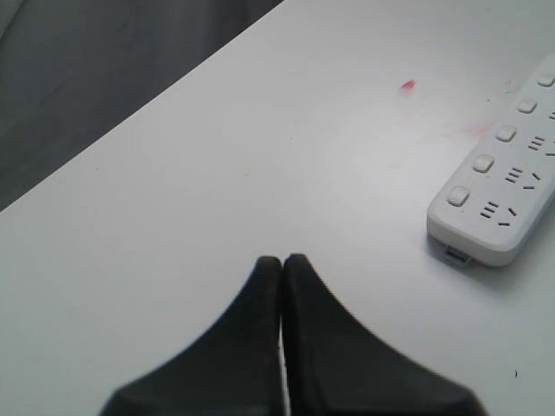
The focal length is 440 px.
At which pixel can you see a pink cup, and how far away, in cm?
The camera can't see the pink cup from here.
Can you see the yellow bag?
nope
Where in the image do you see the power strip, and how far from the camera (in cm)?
(504, 181), 36 centimeters
